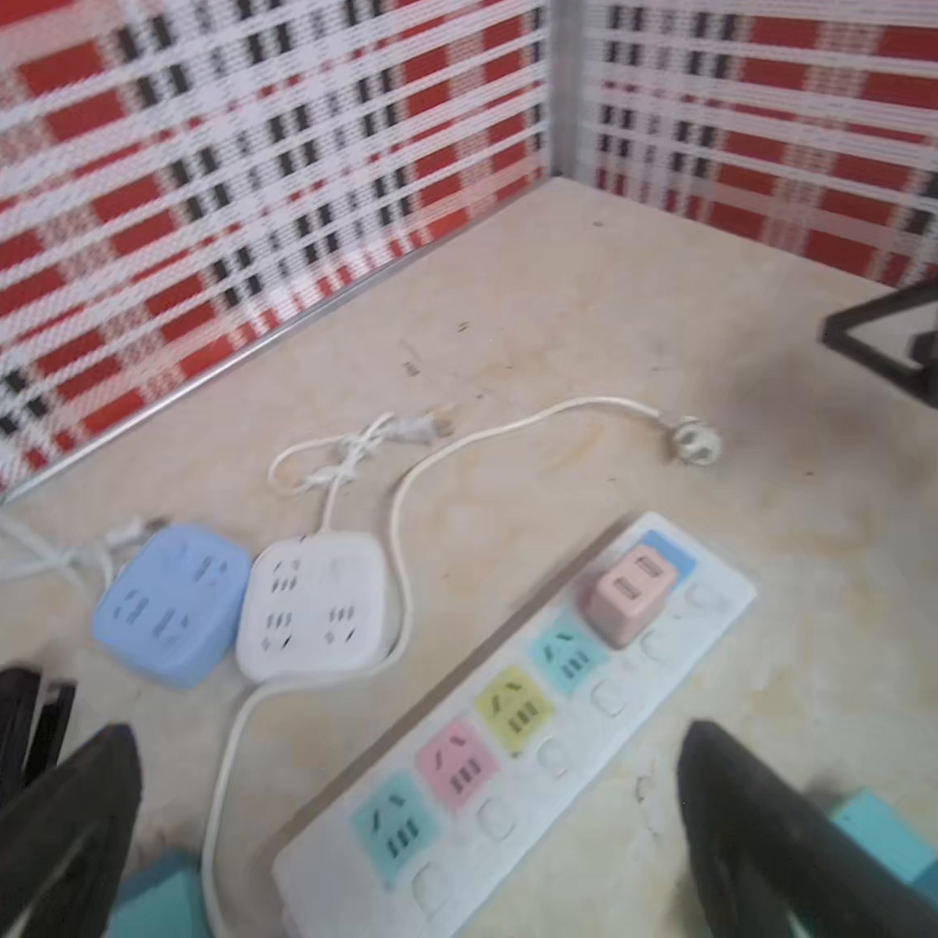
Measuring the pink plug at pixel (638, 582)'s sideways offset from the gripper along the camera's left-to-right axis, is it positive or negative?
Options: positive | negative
positive
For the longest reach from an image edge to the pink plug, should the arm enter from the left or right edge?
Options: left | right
left
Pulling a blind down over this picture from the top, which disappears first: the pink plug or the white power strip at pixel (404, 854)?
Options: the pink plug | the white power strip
the pink plug
